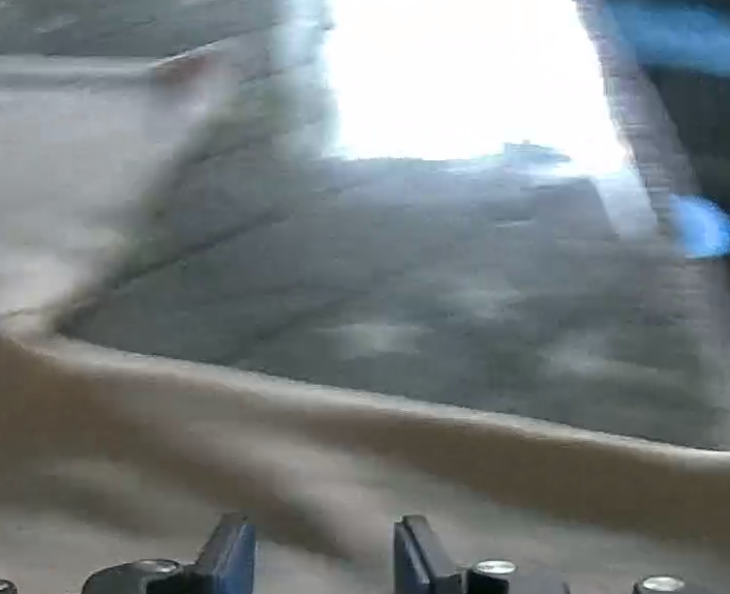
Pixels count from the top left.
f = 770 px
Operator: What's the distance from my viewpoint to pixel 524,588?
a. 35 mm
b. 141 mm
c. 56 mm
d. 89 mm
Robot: d
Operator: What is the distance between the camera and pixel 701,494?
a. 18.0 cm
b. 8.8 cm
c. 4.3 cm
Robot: a
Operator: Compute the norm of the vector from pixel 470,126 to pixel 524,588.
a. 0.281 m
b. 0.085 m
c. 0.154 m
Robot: a
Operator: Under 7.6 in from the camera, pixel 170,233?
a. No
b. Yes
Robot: a
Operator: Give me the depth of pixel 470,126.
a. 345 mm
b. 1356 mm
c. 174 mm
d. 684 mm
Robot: a
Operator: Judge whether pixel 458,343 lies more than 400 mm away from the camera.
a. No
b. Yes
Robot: a
